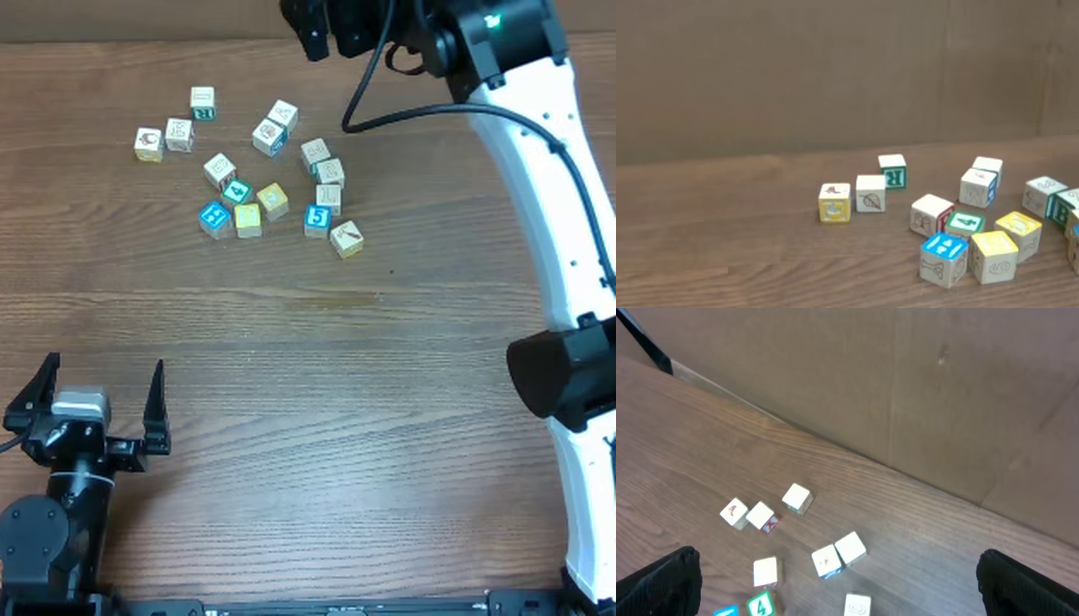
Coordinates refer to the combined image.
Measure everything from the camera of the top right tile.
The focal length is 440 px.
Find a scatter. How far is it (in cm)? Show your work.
Location: (943, 249)
Opposite edges: (941, 285), (945, 234)
Size in pixels = √((945 - 941)² + (285 - 234)²) = 51 px
Real size ≈ 4.2 cm
Depth = focal length · real size / size in pixels = 440 · 4.2 / 51 = 36.2 cm
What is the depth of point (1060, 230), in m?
0.428
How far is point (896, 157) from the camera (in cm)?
51.7
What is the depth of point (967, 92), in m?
0.604
